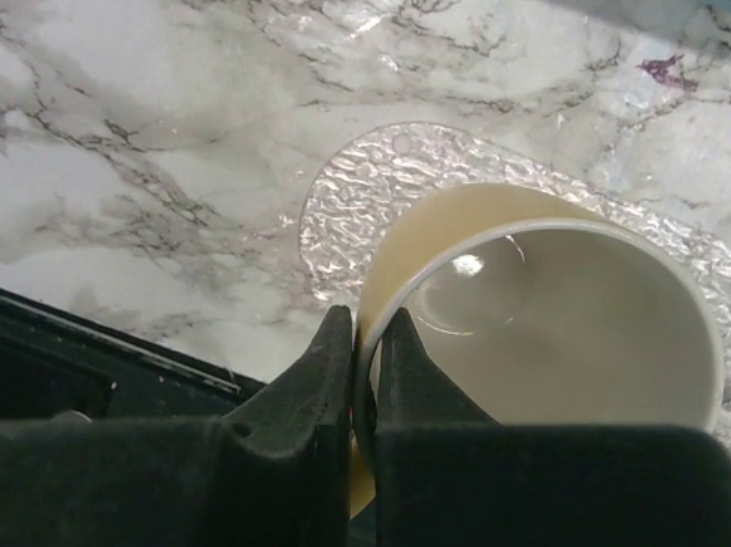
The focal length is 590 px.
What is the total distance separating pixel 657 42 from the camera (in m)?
0.249

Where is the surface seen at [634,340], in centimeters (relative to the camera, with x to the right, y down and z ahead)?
(7.4, 1.8, 15.6)

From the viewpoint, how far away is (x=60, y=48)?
0.943ft

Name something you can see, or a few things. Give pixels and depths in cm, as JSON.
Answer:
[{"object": "yellow mug", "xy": [558, 316], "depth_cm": 19.1}]

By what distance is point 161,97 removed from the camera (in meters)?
0.286

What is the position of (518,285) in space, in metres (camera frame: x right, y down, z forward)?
(0.057, 0.004, 0.215)

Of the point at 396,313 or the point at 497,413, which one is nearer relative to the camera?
the point at 396,313

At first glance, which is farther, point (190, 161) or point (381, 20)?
point (190, 161)

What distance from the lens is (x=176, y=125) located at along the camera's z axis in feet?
0.945

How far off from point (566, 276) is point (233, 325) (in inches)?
7.16

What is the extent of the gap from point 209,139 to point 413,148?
0.328 feet

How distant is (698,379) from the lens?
0.138 metres

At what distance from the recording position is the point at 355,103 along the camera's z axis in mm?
274

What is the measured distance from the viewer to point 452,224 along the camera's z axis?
5.67 inches

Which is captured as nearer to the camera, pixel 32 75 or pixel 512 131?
pixel 512 131

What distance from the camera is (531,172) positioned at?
26.9 cm

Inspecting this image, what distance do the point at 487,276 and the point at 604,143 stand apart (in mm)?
97

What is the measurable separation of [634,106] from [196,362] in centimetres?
25.3
